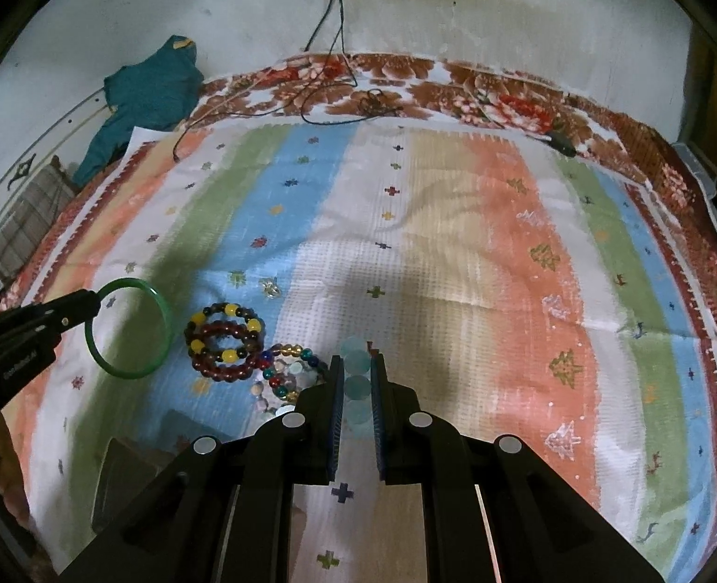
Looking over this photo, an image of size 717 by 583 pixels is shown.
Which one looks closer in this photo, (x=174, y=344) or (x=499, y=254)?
(x=174, y=344)

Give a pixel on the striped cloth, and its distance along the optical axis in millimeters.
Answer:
(456, 254), 287 millimeters

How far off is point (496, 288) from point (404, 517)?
0.724 feet

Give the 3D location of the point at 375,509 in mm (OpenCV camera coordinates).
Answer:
(11, 155, 162)

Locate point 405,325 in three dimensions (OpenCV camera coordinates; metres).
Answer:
(0.040, 0.029, 0.245)

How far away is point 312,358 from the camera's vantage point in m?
0.231

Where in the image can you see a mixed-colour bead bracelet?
(288, 371)

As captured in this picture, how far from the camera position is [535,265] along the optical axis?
0.911ft

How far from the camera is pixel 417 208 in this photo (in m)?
0.333

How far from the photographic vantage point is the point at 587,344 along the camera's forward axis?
222mm

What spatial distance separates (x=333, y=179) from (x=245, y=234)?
0.473 ft

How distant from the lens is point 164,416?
0.202 m

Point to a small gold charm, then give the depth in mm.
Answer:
(270, 287), 276 mm

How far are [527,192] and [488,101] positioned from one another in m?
0.351

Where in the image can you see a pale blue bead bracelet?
[355,385]

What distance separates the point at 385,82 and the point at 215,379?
72.9 cm

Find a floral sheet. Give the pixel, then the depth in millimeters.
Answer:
(456, 92), 545 millimeters

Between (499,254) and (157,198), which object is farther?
(157,198)

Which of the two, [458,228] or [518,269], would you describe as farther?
[458,228]

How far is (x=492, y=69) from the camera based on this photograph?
0.568m

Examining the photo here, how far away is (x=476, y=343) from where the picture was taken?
233 mm

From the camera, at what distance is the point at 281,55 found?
0.645m
